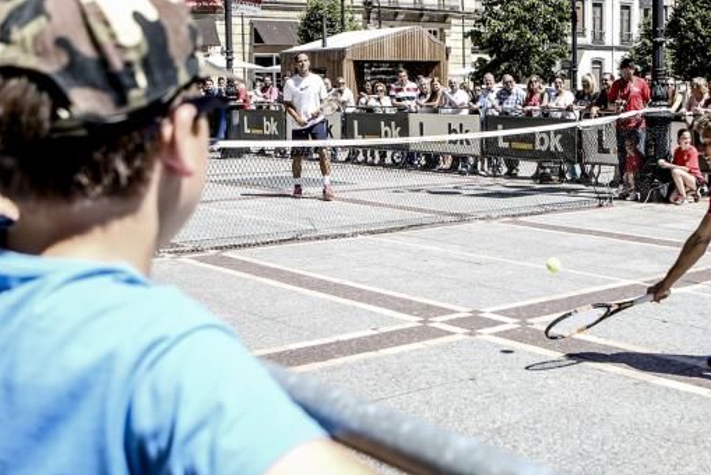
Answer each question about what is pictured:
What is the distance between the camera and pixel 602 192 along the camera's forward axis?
16.7 m

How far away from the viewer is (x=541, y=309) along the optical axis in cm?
828

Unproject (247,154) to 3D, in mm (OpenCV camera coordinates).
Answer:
(-2451, -1924, 23092)

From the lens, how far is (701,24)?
58.5m

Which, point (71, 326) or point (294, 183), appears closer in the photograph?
point (71, 326)

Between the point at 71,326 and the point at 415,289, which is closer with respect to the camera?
the point at 71,326

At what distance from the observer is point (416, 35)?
131ft

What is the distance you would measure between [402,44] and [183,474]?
38.8 metres

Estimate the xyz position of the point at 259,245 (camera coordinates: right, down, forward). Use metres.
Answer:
(-1.13, 0.08, 11.95)

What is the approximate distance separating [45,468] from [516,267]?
936 centimetres

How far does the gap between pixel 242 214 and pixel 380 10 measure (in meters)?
42.6

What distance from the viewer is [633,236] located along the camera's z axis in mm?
12165

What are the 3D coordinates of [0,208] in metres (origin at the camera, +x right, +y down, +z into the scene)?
(-0.56, -0.05, 1.64)

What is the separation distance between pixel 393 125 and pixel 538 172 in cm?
420

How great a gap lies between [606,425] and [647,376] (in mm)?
1057

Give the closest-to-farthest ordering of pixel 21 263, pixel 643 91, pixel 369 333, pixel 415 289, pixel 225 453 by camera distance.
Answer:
pixel 225 453
pixel 21 263
pixel 369 333
pixel 415 289
pixel 643 91

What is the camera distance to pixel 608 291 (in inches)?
352

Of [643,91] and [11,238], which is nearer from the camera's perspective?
[11,238]

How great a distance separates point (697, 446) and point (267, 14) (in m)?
48.8

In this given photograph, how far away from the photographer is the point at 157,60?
3.89 ft

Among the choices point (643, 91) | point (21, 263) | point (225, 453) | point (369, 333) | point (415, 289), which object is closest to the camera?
point (225, 453)

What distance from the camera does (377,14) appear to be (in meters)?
55.1

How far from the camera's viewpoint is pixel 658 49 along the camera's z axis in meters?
15.5
